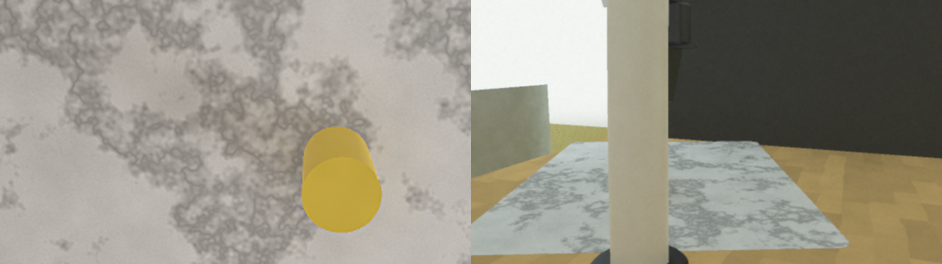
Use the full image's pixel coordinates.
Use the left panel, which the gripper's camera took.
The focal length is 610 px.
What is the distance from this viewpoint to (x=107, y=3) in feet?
0.901

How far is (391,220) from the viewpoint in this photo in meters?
0.281

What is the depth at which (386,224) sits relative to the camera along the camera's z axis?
28.1 cm

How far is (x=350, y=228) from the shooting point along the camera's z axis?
229mm

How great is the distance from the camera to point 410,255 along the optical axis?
0.930ft

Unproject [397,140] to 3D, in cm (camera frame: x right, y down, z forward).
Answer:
(7.3, 0.4, 27.2)

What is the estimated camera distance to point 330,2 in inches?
10.34

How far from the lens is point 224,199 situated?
0.288 meters

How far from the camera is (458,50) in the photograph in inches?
10.25

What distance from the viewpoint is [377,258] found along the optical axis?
0.286 meters
